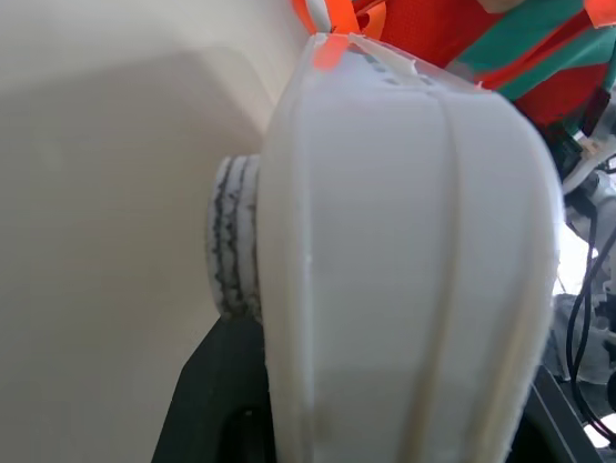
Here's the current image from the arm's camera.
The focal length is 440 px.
the surface at (x=223, y=90) depth from viewpoint ... 0.162 meters
the surface at (x=177, y=31) distance to camera ... 0.148 meters
direct distance the surface at (x=223, y=90)–the surface at (x=171, y=49) ... 0.024 meters
nearer of the surface at (x=216, y=378) and the surface at (x=171, y=49) ... the surface at (x=216, y=378)
depth reading for the surface at (x=584, y=444) ... 0.060 meters
